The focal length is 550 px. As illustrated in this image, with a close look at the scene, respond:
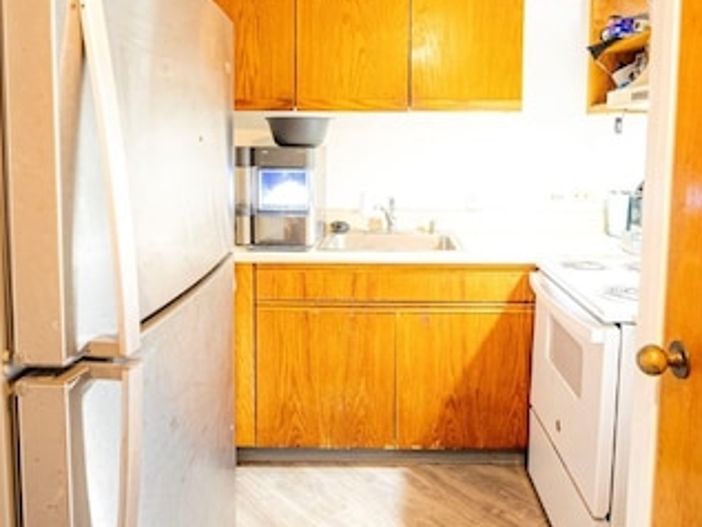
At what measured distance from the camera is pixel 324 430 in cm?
221

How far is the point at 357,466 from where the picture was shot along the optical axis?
7.38 ft

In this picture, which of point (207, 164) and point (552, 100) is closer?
point (207, 164)

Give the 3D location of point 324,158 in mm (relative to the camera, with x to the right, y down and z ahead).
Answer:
(-117, -506, 2517)

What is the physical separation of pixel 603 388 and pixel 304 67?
1.60 metres

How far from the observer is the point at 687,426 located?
0.87m

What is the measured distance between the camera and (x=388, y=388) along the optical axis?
85.3 inches

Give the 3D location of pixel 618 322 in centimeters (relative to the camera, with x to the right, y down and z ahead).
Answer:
(69, 14, 141)

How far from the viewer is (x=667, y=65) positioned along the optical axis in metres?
0.87

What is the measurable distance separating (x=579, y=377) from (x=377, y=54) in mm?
1424

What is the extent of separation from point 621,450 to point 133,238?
1308 mm

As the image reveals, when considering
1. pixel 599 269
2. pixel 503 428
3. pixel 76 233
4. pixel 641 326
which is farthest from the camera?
pixel 503 428

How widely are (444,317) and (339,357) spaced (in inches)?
16.8

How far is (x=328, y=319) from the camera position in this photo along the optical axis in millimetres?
2140

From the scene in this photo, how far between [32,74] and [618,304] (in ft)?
4.59

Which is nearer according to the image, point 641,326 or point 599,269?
point 641,326

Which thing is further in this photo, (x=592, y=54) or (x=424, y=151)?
(x=424, y=151)

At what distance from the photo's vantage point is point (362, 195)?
2545 millimetres

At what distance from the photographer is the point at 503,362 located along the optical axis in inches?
83.3

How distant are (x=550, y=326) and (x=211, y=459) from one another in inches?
46.7

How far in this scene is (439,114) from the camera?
94.3 inches

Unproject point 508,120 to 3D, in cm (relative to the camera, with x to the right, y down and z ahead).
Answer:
(73, -67, 242)

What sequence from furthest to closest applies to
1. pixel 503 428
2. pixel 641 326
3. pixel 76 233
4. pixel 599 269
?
pixel 503 428, pixel 599 269, pixel 641 326, pixel 76 233
